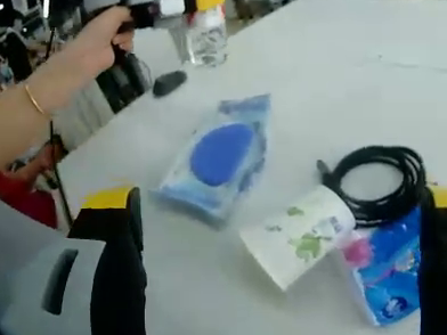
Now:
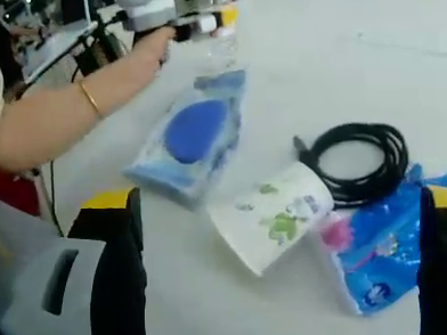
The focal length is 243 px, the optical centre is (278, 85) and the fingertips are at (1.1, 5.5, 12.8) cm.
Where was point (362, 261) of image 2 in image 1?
[381, 277]
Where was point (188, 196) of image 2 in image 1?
[215, 217]
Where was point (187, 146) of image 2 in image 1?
[213, 169]
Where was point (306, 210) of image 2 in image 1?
[330, 230]
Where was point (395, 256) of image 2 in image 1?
[412, 271]
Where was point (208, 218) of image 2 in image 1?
[237, 238]
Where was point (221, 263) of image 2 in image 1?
[247, 280]
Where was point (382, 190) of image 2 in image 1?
[401, 210]
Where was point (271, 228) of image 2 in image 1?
[298, 247]
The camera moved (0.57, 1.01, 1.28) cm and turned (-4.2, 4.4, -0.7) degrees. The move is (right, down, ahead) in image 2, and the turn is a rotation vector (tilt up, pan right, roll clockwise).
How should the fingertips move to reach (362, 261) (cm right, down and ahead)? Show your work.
Match in image 1: (381, 277)
Lens distortion: too large to triangulate
Depth ~ 13.5 cm
Right of the camera ~ 6.1 cm
Down from the camera ~ 12.9 cm
From the fingertips = (right, down, depth) - fingertips = (6.1, 12.9, 13.5) - (1.1, 5.5, 12.8) = (5.0, 7.4, 0.7) cm
Between the fingers? no
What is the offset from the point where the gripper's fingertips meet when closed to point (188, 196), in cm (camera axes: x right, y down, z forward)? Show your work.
Match in image 1: (215, 217)
Lens distortion: too large to triangulate
Depth ~ 21.1 cm
Right of the camera ~ -9.0 cm
Down from the camera ~ 11.1 cm
From the fingertips = (right, down, depth) - fingertips = (-9.0, 11.1, 21.1) - (1.1, 5.5, 12.8) = (-10.1, 5.6, 8.3) cm
Between the fingers? no
